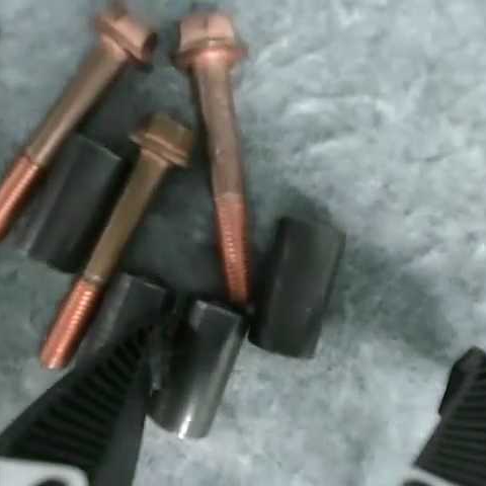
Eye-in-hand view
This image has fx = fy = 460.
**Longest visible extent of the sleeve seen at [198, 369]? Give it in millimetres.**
I make the sleeve seen at [198, 369] about 34 mm.

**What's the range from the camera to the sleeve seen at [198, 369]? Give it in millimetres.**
115 mm, roughly.

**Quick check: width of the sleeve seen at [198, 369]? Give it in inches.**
About 0.6 in.

